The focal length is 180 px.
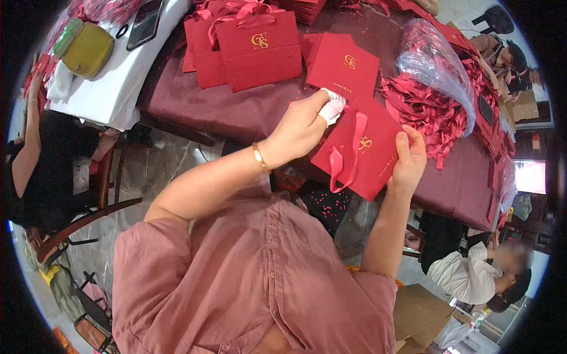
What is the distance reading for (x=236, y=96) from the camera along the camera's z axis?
29.5cm

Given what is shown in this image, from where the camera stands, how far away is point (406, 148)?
0.786ft

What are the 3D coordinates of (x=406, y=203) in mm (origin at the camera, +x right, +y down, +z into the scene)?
(209, 46, 255)

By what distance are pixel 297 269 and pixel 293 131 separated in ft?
0.725

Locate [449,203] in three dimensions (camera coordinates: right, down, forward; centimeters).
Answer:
(51.8, 8.6, 37.8)

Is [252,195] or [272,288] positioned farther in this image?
[252,195]

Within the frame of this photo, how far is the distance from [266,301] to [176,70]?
0.433m

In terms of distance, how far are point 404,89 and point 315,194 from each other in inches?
15.60

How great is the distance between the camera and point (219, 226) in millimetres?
299

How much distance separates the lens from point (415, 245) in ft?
3.115

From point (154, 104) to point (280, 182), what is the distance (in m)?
0.452

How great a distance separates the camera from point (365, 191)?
28.1 centimetres

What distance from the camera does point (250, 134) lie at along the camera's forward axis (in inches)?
12.25

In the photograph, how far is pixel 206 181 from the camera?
0.236 m

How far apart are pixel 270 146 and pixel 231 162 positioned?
59 millimetres

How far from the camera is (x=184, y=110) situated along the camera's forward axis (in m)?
0.286

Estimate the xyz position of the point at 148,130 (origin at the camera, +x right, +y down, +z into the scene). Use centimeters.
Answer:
(-90.1, -30.4, 93.3)

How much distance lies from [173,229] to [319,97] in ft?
0.892

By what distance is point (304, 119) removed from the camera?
0.722ft
